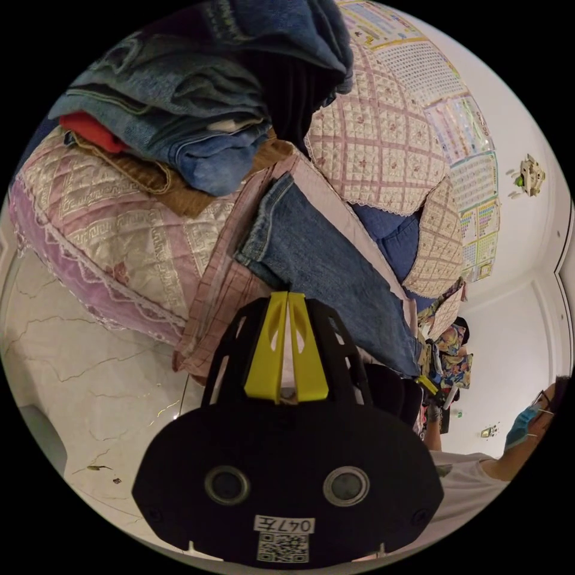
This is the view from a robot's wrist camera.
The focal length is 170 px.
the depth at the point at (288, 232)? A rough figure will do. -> About 16 in.
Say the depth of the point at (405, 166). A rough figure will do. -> About 29 in.
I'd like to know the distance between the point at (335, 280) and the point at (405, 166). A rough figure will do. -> About 39 in.
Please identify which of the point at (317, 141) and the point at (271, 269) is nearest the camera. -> The point at (271, 269).
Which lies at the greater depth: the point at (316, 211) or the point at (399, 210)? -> The point at (399, 210).
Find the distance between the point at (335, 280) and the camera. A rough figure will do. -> About 20 in.
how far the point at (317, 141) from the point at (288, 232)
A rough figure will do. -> About 27 in.
